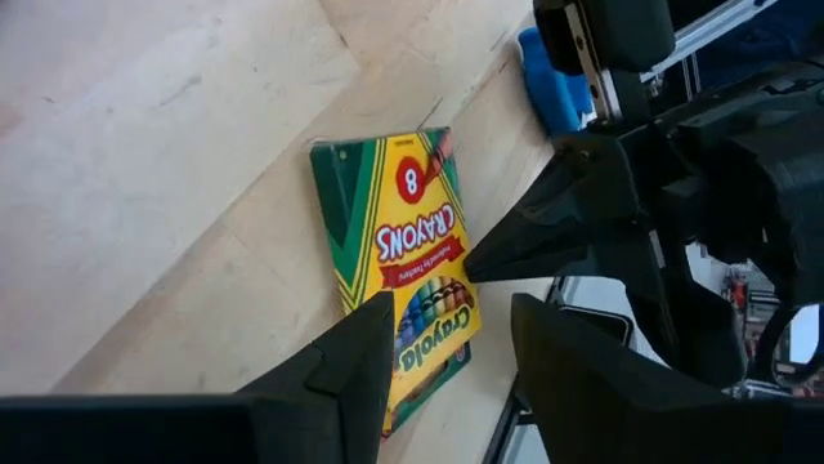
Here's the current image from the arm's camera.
Q: Is the target, the crayon box at pixel (388, 175), left or right of where the fingers are?
A: left
Q: Give the up/down error between the gripper's forward axis and the crayon box at pixel (388, 175), measured in the wrist camera view. Give it in centimeters.
A: up by 2.3 centimeters
Q: How far in front of the tool tip does the crayon box at pixel (388, 175) sit along the approach axis, ignoring sideways offset? Give it in centimeters.
A: approximately 5.7 centimeters
